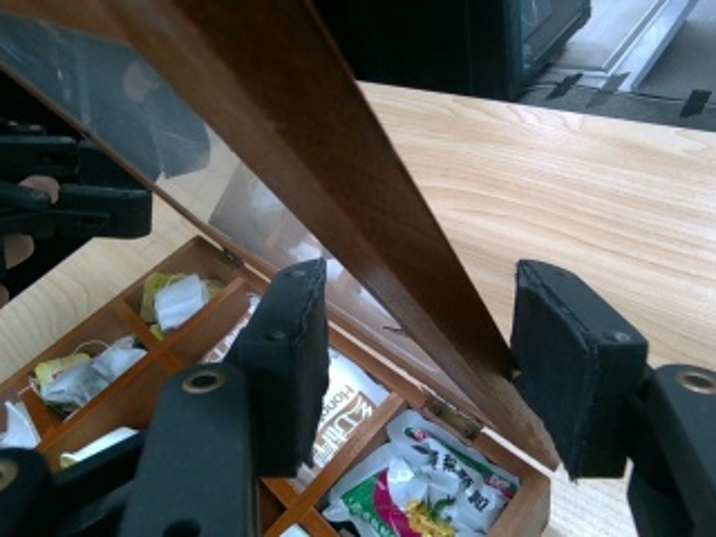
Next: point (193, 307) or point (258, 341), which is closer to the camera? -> Point (258, 341)
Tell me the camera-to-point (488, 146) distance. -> 39.2cm
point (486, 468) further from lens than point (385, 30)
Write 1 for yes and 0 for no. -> 0
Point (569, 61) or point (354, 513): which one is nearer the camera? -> Point (354, 513)
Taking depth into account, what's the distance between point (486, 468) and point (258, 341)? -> 14.2cm
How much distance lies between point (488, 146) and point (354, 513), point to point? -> 30.4cm
